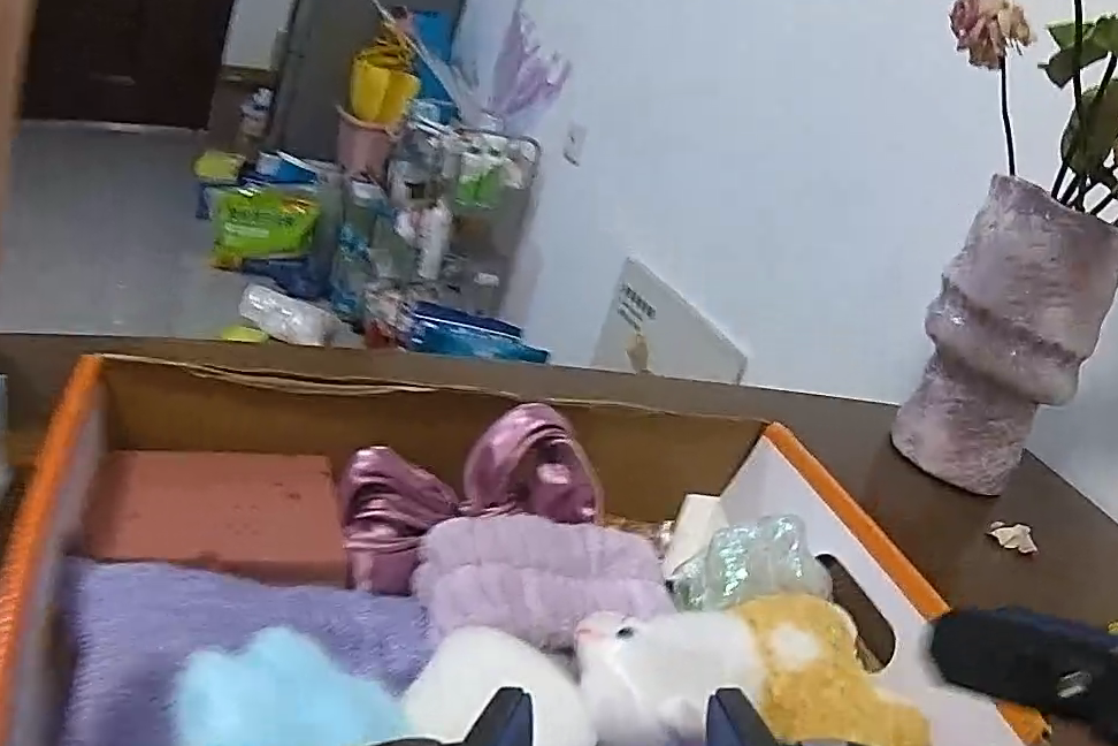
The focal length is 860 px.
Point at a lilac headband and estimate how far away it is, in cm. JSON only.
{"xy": [528, 463], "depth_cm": 33.6}
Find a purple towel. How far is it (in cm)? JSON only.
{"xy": [528, 578], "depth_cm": 30.1}
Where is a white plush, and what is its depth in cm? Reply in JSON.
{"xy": [650, 676], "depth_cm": 27.0}
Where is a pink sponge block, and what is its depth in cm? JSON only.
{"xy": [209, 510], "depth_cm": 29.0}
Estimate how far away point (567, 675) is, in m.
0.284
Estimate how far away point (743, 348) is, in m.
1.246
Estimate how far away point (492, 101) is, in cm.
215.0
